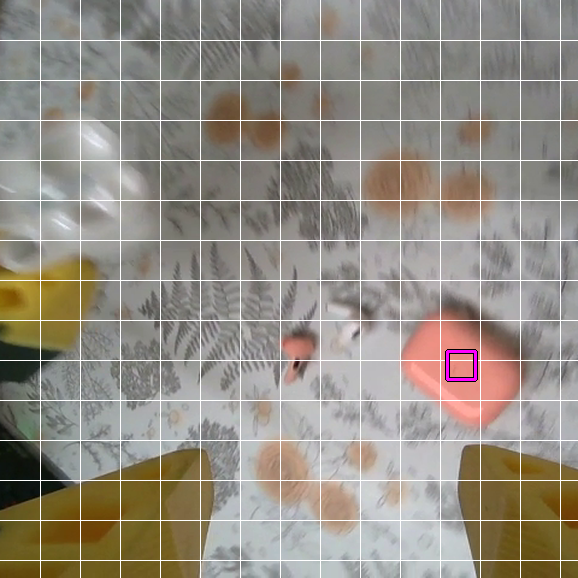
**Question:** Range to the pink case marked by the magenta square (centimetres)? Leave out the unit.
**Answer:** 23.8

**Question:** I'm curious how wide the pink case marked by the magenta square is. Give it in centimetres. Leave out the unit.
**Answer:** 5.7

